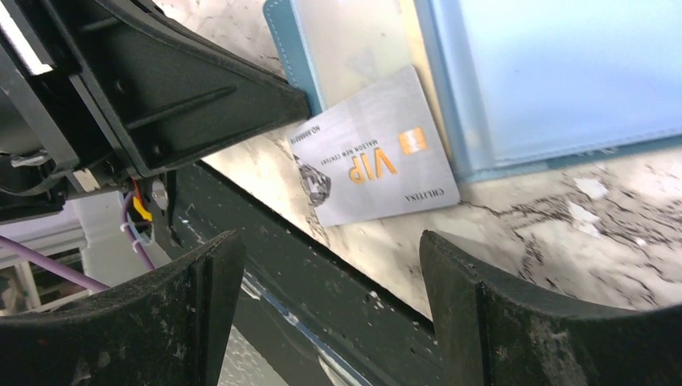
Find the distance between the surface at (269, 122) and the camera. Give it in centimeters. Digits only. 16.8
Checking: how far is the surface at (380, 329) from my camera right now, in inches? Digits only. 7.4
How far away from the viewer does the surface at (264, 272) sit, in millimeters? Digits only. 250
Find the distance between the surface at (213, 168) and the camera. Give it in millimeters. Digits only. 268
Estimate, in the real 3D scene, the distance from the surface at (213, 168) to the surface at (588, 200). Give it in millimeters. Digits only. 239
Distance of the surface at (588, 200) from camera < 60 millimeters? No
